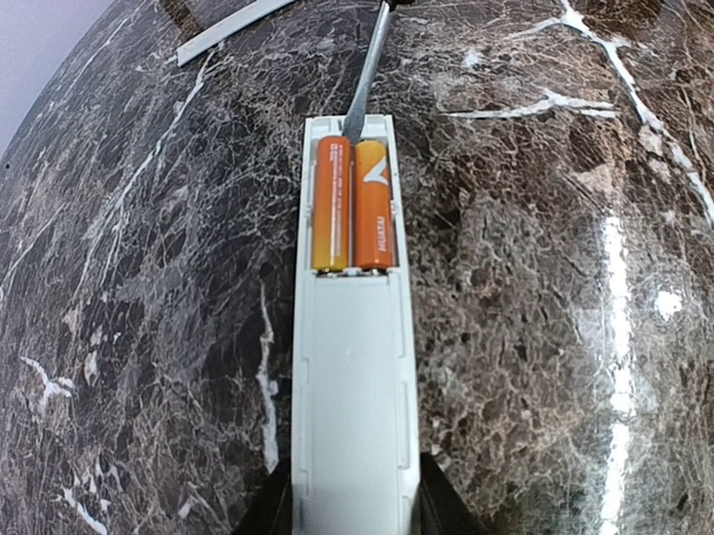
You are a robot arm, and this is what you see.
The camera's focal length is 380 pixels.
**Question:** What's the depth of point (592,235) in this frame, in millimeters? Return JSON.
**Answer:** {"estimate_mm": 105}

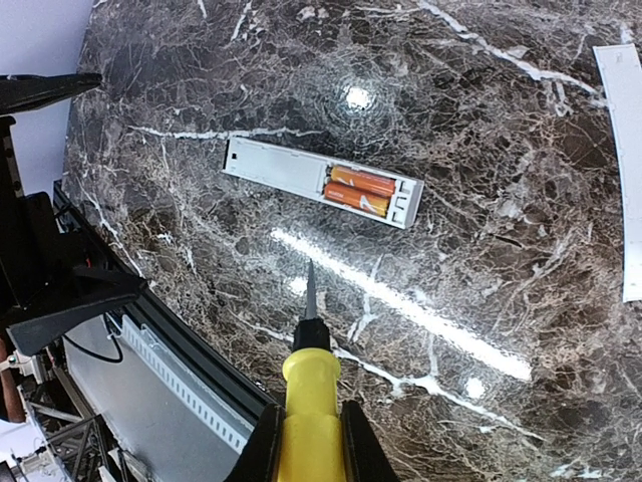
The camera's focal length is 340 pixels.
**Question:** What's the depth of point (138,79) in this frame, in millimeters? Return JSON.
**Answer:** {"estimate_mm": 352}

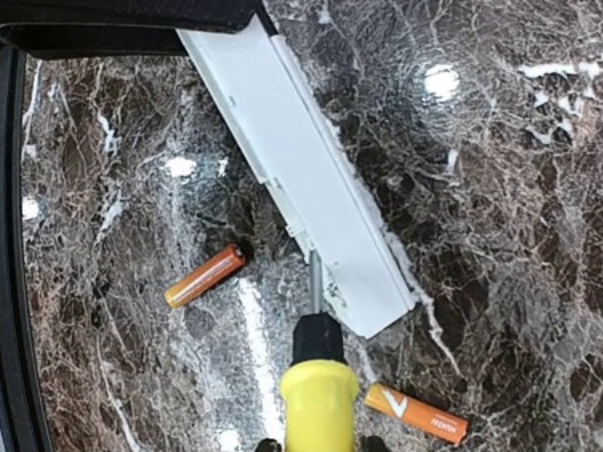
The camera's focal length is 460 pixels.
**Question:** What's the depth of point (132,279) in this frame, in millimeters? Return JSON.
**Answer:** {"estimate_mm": 226}

